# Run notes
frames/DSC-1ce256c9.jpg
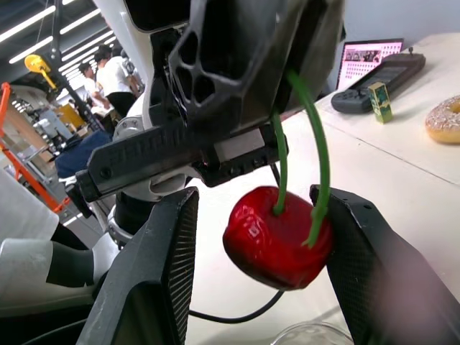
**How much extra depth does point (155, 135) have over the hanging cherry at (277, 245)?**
roughly 35 millimeters

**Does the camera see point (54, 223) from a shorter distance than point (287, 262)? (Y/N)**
N

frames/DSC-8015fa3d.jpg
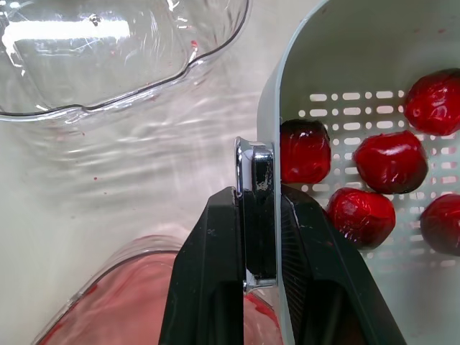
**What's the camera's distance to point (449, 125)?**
roughly 117 millimeters

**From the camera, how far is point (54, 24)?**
roughly 178 millimeters

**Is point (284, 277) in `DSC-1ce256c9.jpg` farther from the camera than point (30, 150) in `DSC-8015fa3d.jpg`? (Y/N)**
N

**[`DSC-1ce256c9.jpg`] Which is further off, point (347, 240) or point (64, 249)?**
point (64, 249)

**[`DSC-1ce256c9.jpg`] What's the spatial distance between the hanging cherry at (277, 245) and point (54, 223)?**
roughly 1020 millimeters

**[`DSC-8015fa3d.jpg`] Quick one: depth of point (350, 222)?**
roughly 111 millimeters

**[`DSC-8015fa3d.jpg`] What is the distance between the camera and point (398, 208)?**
roughly 131 millimeters

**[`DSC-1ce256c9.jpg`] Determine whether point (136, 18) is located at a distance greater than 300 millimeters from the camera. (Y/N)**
N

